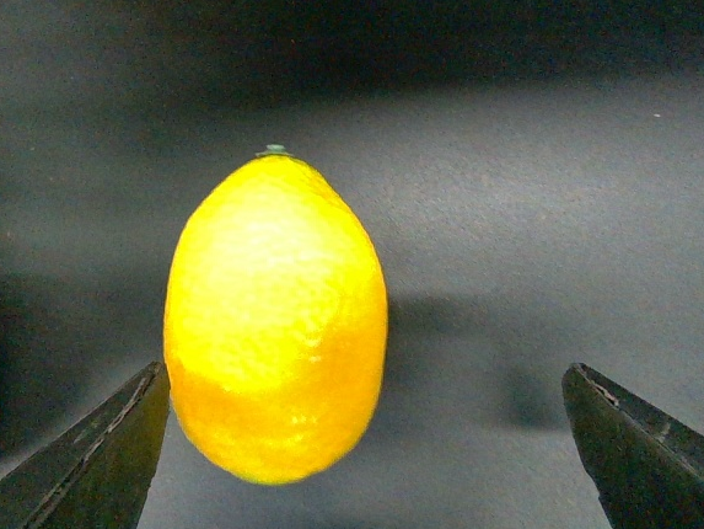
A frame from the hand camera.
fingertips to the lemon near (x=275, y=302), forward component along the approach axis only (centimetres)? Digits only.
0.9

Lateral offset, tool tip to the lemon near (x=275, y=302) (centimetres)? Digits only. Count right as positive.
-1.7

